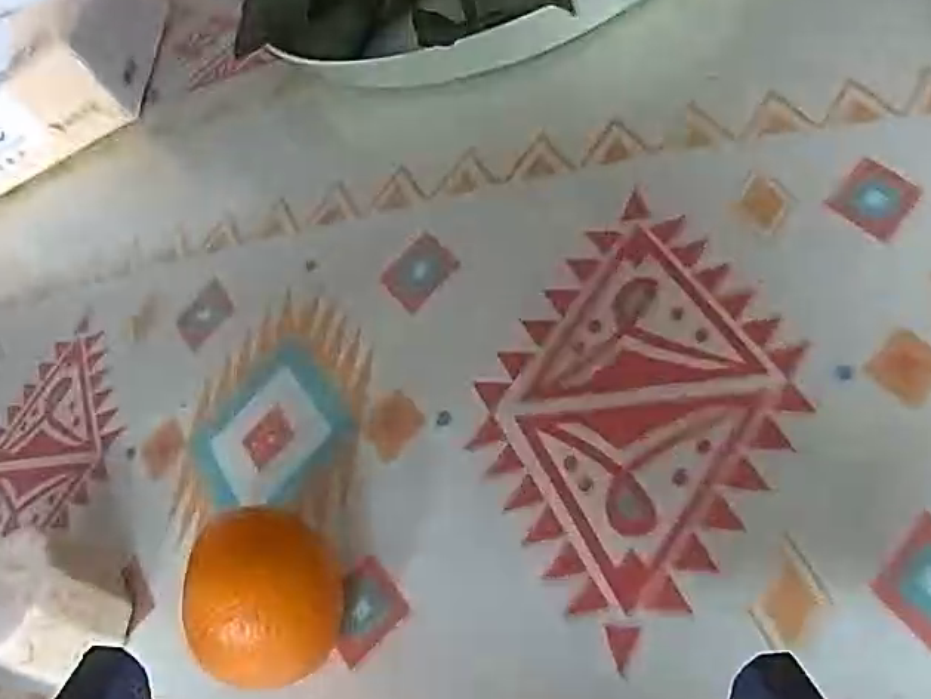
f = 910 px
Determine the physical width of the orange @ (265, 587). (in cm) 3.1 centimeters
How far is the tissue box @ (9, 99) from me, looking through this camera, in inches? 12.8 inches
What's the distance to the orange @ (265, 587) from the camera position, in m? 0.166 meters
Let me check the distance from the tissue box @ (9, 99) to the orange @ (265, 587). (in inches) 10.5 inches
